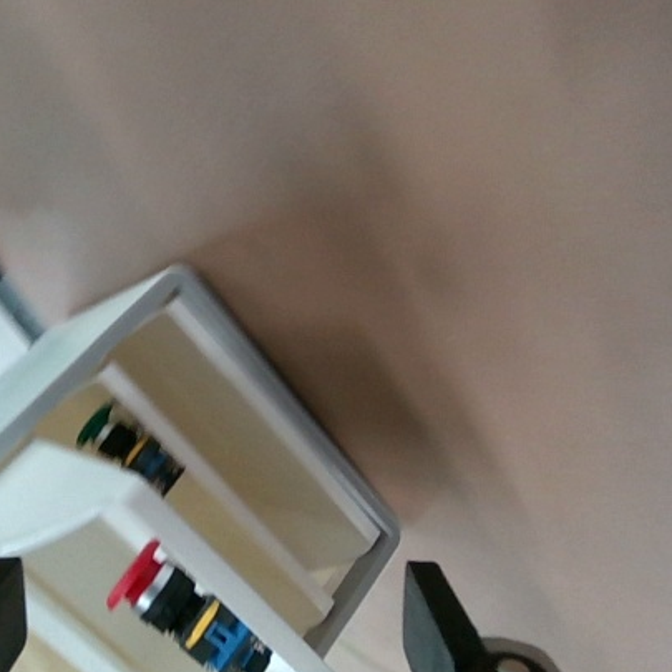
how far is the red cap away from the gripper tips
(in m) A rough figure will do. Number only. 0.14
